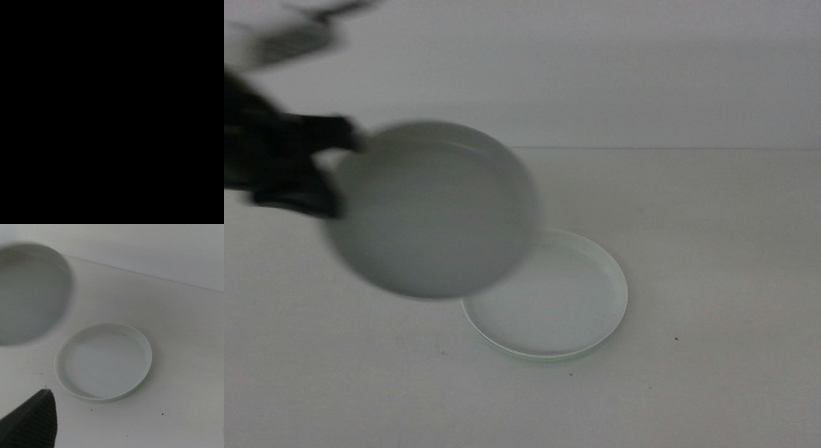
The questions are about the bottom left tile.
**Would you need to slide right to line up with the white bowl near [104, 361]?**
no

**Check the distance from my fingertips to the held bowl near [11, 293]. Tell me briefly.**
Close to 37.4 centimeters.

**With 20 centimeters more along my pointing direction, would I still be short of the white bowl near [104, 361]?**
yes

